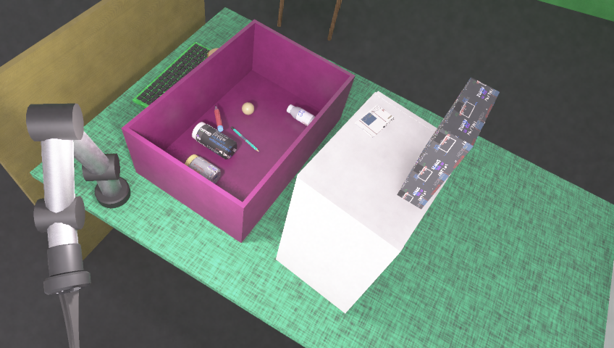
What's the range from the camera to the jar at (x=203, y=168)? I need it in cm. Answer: 128
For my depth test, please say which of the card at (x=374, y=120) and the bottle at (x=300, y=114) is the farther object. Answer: bottle
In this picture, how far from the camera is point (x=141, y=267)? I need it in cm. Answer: 204
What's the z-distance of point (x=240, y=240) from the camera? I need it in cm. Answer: 123
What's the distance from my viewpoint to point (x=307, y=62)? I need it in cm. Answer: 143
